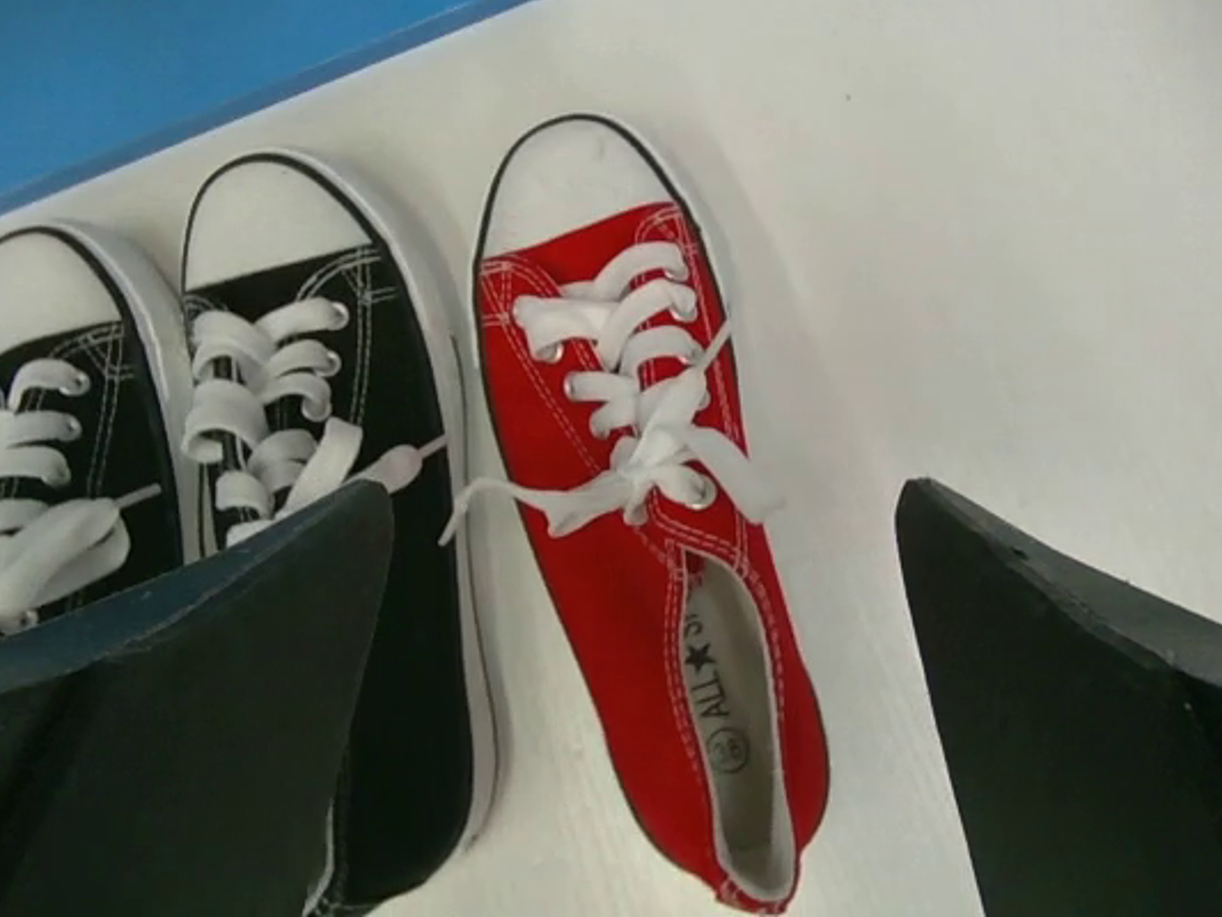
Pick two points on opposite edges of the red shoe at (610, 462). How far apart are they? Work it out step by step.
Real size ≈ 23.0 cm
Edges: (540, 127), (696, 874)
Size in pixels = √((696 - 540)² + (874 - 127)²) = 763 px
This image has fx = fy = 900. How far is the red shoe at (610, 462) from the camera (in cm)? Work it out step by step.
Depth = focal length · real size / size in pixels = 900 · 23.0 / 763 = 27.1 cm
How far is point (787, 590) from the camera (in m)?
0.298
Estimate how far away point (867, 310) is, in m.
0.319
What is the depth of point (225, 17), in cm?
37.1
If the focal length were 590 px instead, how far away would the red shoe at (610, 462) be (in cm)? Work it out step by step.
Depth = focal length · real size / size in pixels = 590 · 23.0 / 763 = 17.8 cm
